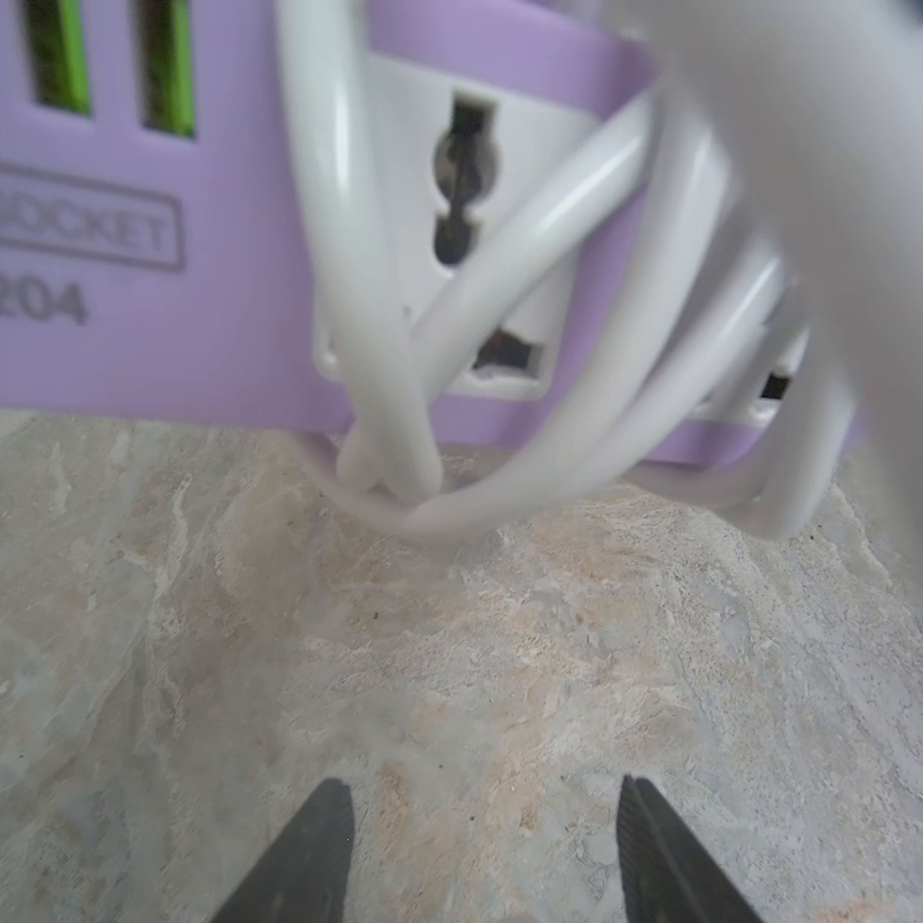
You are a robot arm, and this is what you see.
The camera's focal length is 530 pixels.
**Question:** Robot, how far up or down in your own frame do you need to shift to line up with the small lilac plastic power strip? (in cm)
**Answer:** It's 7.7 centimetres up.

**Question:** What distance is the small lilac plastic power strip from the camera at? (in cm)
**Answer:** I'd estimate 6.5 centimetres.

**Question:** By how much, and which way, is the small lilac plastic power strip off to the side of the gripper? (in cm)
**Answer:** Approximately 4.2 centimetres to the left.

